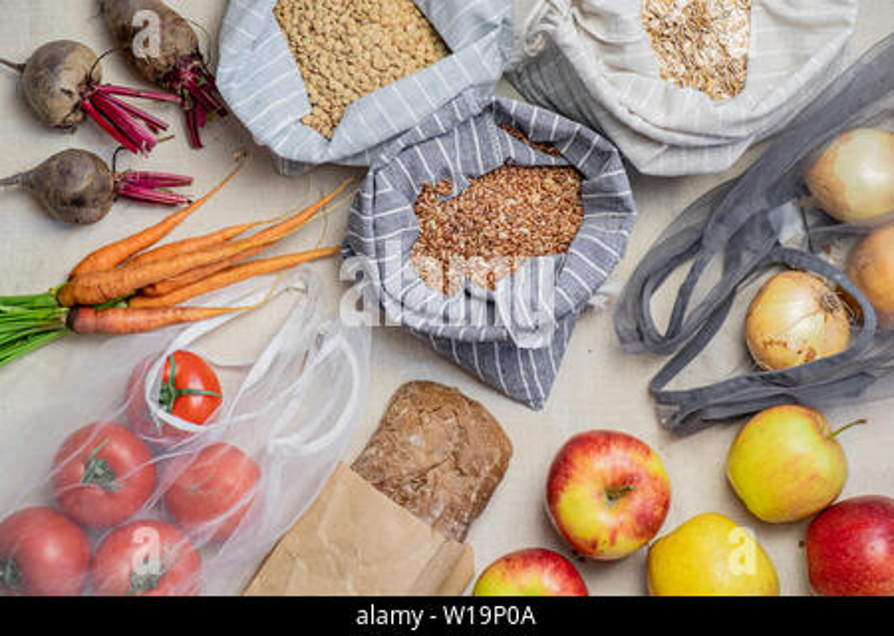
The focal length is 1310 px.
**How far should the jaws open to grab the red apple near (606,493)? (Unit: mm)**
73 mm.

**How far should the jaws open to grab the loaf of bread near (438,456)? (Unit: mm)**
87 mm.

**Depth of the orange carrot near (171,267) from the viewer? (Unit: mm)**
798 mm.

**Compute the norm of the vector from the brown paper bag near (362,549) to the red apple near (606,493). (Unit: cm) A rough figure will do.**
14 cm.

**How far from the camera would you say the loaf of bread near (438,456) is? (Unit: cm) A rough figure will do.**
79 cm.

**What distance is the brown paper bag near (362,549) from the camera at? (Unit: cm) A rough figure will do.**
75 cm.

